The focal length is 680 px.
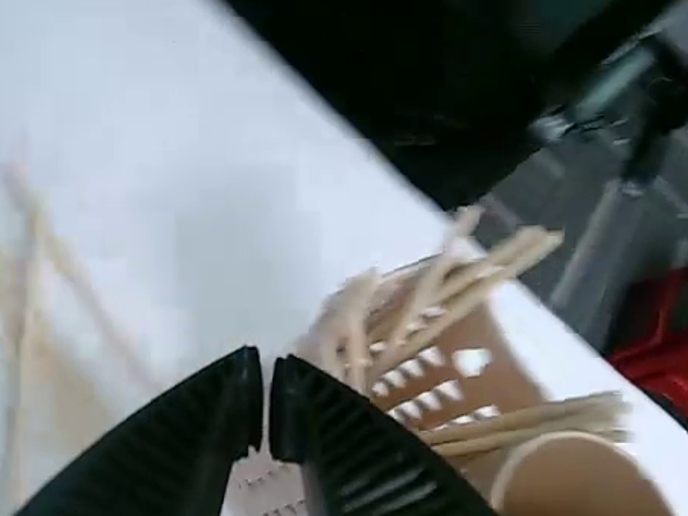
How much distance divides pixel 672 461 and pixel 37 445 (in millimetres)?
392

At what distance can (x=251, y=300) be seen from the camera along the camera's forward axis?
39.0 centimetres

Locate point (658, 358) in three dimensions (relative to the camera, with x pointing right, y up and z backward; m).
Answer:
(0.609, -0.196, -1.363)

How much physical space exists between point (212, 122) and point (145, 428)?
0.344 meters

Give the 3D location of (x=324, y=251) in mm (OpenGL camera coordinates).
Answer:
(-12, 4, -425)

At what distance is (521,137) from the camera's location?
30.37 inches

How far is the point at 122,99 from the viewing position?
0.409 metres

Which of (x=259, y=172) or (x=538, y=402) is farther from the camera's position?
(x=259, y=172)

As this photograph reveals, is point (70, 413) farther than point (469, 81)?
No

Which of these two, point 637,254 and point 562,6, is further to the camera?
point 637,254

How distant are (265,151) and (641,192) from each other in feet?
4.990

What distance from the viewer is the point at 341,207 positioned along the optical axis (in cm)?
44.5

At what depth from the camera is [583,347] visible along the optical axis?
18.85 inches

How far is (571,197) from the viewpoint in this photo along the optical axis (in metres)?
1.633

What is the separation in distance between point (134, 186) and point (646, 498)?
296 millimetres

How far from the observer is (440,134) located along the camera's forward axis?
2.715 ft

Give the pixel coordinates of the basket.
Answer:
[419,361]

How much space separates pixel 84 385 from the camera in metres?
0.332
